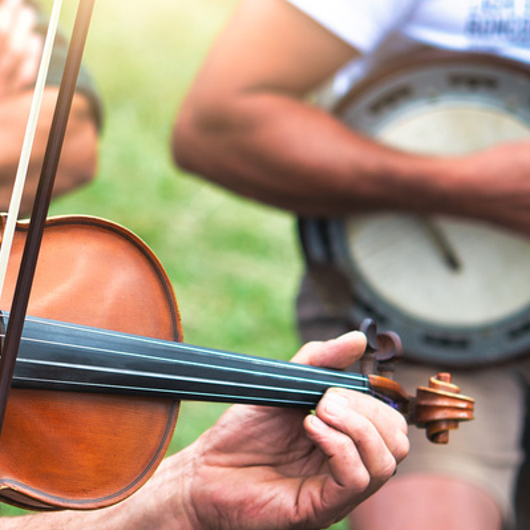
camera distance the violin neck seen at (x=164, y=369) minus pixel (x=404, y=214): -38.6 centimeters
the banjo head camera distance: 121.0 centimeters
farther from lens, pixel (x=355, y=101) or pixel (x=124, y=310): pixel (x=355, y=101)
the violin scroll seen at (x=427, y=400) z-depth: 88.9 centimeters
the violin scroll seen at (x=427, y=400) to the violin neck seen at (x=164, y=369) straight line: 17.0 centimeters
